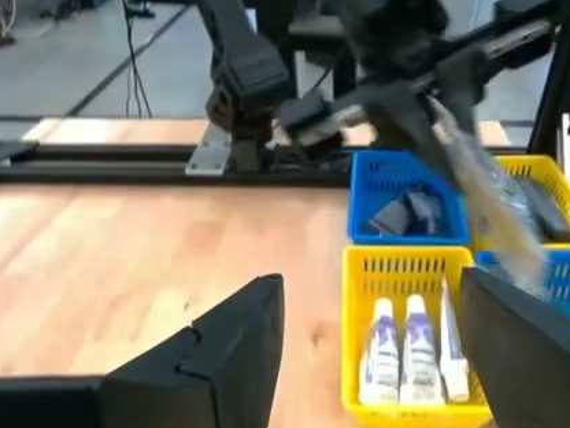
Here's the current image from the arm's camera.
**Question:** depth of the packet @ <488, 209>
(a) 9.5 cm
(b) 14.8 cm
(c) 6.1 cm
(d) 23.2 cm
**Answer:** (d)

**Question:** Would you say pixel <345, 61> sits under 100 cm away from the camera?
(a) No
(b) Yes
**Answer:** (b)

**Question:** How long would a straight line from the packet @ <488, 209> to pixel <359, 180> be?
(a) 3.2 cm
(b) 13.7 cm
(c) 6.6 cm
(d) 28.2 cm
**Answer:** (d)

